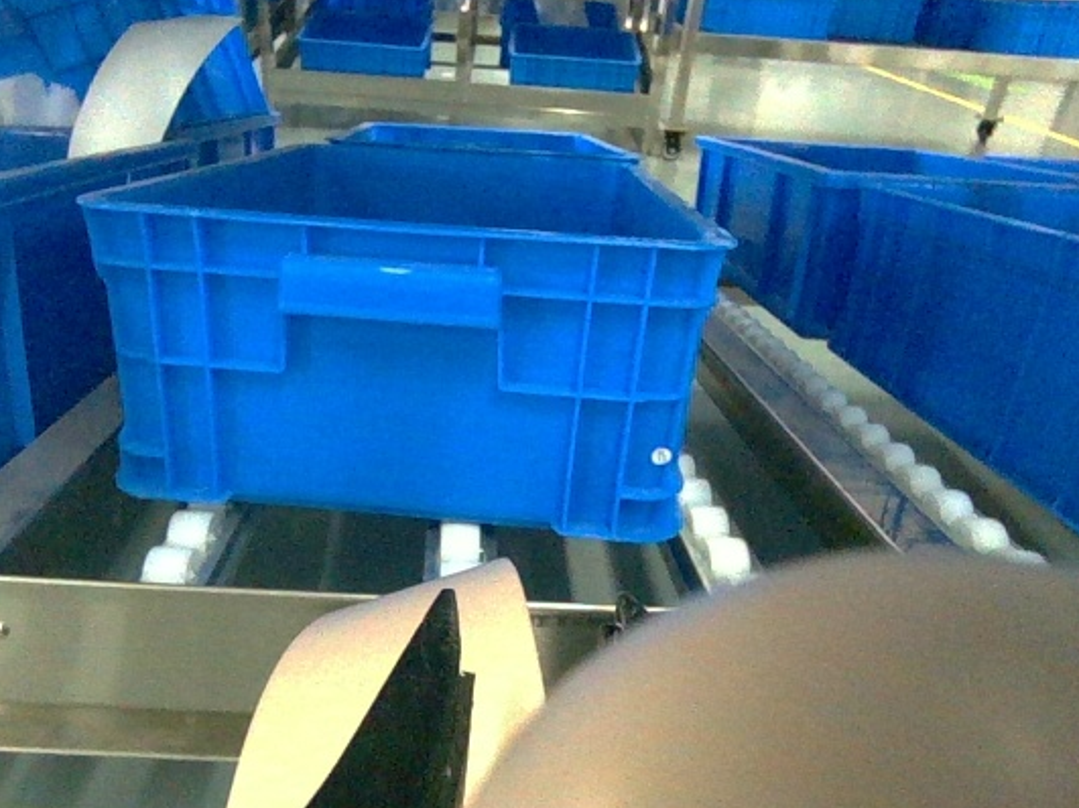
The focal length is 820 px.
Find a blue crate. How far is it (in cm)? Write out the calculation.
Position in the image: (346, 340)
Edges: (113, 304), (694, 357)
Apparent size = √((694 - 113)² + (357 - 304)²) = 583 px
True size ≈ 28.7 cm
Depth = focal length · true size / apparent size = 820 · 28.7 / 583 = 40.4 cm
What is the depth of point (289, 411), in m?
0.412
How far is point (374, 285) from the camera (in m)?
0.368
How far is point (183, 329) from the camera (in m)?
0.404
